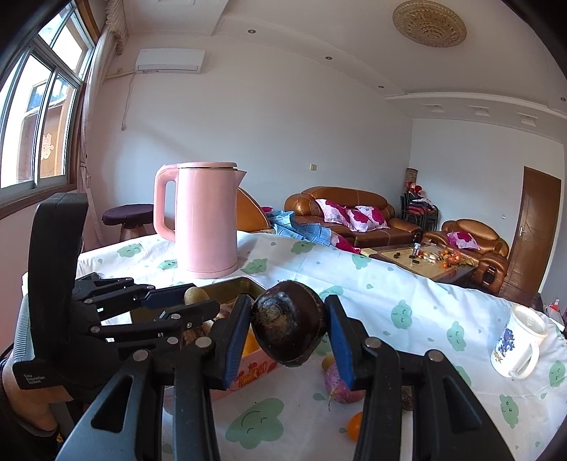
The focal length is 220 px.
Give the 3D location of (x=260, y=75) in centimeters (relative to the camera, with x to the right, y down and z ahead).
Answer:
(-33.1, -216.1, 215.7)

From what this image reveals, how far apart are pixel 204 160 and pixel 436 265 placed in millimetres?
2585

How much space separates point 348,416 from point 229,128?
2.697 metres

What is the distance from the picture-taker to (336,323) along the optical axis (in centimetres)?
9.1

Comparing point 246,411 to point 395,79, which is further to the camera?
point 395,79

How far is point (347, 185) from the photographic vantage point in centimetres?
331.3

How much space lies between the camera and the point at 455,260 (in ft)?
5.111

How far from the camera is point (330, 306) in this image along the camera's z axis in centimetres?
10.4

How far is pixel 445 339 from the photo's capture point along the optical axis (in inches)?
10.84

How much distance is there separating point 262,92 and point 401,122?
307.9 centimetres

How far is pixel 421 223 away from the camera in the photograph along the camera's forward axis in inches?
133.36

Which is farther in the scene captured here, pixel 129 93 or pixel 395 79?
pixel 395 79

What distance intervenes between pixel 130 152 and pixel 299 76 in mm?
2401

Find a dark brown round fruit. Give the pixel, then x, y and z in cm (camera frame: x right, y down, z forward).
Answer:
[289, 332], at (0.2, 4.3, 10.0)

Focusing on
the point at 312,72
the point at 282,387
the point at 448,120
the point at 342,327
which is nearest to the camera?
the point at 342,327

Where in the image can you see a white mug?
[518,340]

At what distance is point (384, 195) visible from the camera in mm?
3796

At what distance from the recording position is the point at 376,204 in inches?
129.99

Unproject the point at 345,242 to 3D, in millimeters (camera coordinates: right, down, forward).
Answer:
(482, -15, 1730)
